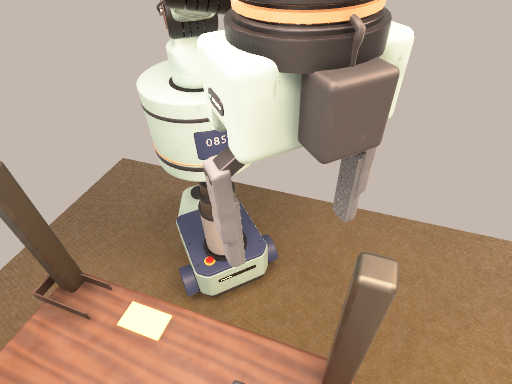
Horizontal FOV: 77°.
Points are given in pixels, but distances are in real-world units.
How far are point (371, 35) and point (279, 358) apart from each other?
540mm

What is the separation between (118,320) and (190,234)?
2.887 ft

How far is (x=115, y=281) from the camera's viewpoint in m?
1.584

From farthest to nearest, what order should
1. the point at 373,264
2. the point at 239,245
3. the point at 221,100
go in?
the point at 373,264 > the point at 239,245 > the point at 221,100

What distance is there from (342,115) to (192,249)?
136.0 cm

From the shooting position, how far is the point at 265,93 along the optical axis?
0.123 metres

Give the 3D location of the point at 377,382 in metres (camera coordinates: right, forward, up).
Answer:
(0.462, 1.213, -0.724)

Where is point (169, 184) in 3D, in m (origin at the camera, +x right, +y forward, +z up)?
(-0.573, 2.113, 0.050)

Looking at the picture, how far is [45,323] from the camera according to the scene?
23.60 inches

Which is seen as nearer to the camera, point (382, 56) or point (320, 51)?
point (320, 51)

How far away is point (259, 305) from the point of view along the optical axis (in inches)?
57.51

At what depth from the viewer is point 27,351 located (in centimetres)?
56.3

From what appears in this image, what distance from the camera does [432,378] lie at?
1215 mm

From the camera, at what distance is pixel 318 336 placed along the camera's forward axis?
1.348 meters

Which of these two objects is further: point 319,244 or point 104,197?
point 104,197

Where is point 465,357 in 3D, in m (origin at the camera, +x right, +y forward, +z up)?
(0.830, 1.265, -0.656)

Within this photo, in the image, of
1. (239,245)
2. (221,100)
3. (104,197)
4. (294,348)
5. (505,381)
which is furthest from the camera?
(104,197)

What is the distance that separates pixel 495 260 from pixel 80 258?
212.6cm

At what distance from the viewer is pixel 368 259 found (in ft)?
1.014

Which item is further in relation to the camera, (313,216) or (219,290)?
(313,216)

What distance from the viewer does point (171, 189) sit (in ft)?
6.808

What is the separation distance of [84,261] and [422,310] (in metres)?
1.670

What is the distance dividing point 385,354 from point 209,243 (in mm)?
842
